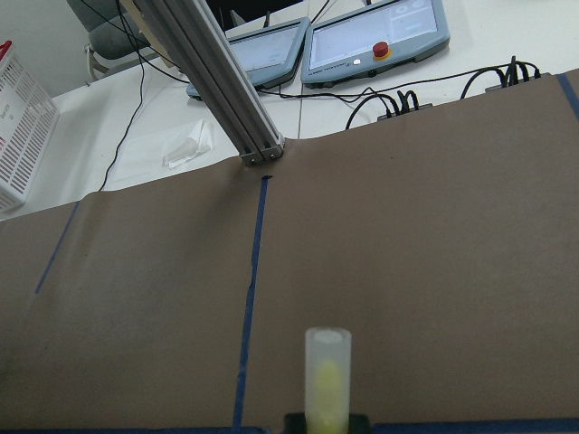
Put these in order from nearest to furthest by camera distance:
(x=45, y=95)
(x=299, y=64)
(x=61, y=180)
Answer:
1. (x=299, y=64)
2. (x=61, y=180)
3. (x=45, y=95)

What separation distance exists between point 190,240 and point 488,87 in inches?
20.71

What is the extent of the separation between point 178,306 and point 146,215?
8.02 inches

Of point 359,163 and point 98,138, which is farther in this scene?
point 98,138

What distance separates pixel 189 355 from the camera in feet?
1.61

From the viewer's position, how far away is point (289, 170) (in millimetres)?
608

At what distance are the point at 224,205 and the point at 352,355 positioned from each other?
11.86 inches

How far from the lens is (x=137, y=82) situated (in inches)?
49.41

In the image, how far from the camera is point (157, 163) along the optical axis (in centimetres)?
95.1

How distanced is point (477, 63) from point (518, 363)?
1.857 feet

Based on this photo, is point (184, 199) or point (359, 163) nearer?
point (359, 163)

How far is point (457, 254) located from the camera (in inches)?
17.11

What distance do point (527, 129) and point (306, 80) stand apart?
0.48 metres

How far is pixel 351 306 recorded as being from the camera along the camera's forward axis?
1.465ft

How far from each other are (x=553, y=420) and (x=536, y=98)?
14.61 inches

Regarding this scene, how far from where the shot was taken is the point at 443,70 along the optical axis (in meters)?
0.76

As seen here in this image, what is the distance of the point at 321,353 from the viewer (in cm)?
14.4

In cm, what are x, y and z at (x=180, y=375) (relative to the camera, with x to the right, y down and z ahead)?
(-12.6, 18.3, 47.7)

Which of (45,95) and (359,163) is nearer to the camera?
(359,163)

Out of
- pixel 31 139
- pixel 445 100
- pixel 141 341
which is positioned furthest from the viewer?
pixel 31 139

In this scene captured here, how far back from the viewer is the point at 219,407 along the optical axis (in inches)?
17.19

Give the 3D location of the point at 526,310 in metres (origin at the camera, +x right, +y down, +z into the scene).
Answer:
(0.214, 0.086, 0.378)

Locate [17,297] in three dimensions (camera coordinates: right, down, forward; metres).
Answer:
(-0.450, 0.134, 0.687)
